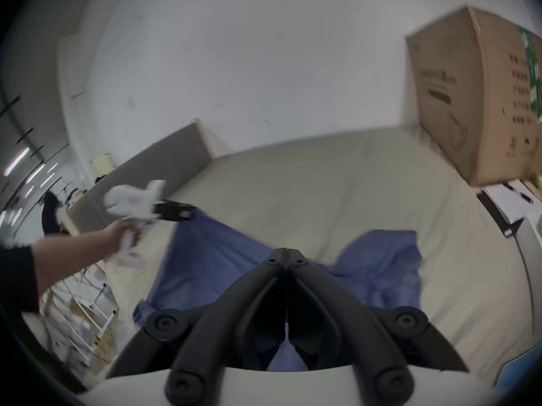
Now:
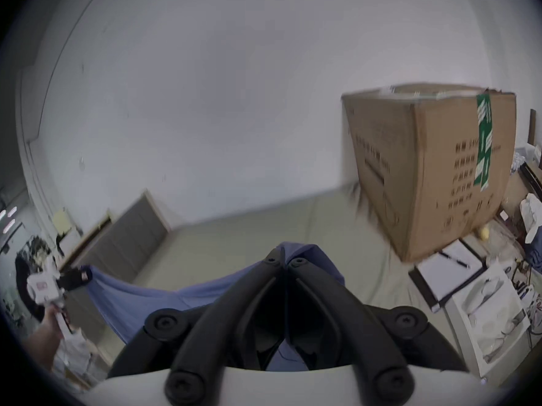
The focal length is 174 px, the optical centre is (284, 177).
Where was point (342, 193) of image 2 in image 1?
[402, 129]
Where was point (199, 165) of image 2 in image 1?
[255, 89]
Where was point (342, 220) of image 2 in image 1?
[404, 147]
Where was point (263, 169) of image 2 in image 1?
[323, 95]
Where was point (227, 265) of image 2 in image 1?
[273, 178]
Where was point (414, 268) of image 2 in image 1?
[482, 192]
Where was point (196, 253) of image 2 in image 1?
[240, 172]
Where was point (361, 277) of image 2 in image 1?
[428, 194]
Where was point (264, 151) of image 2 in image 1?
[326, 76]
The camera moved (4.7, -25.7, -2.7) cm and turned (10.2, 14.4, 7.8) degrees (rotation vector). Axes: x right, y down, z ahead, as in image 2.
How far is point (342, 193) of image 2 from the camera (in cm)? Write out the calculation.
Same point in image 1: (402, 129)
Lens distortion: too large to triangulate
Depth by eye ≈ 94.7 cm
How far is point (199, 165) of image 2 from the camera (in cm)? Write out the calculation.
Same point in image 1: (255, 89)
Lens distortion: too large to triangulate
Depth by eye ≈ 102.9 cm
